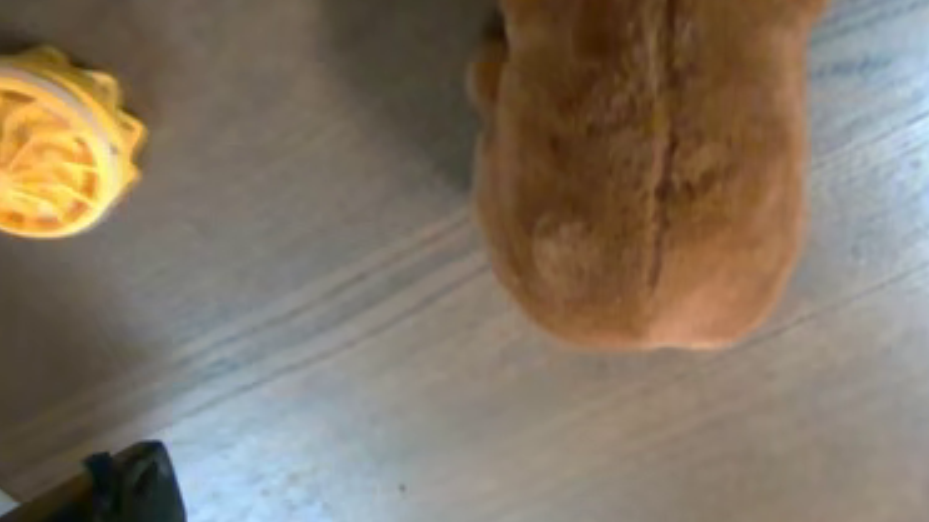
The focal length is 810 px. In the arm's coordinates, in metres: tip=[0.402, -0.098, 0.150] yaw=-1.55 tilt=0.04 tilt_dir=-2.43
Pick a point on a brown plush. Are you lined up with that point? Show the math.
Brown plush: at (635, 83)
Going straight down, the gripper lands at: (557, 189)
Error right in the image ≈ 0.014 m
Error up in the image ≈ 0.022 m
Image right, in the arm's axes = (cos(yaw), sin(yaw)) = (cos(-1.55), sin(-1.55)) = (0.021, -1.000)
Image up, in the arm's axes = (-sin(yaw), cos(yaw)) = (1.000, 0.021)
Move = error right × image right + error up × image up = 0.014 × (0.021, -1.000) + 0.022 × (1.000, 0.021) = (0.022, -0.014) m
New position = tip + move = (0.402, -0.098) + (0.022, -0.014) = (0.424, -0.112) m
Length of the move = √(0.022² + (-0.014)²) = 0.026 m
Lined up (within 0.02 m)? 0.026 ≥ 0.02, so no
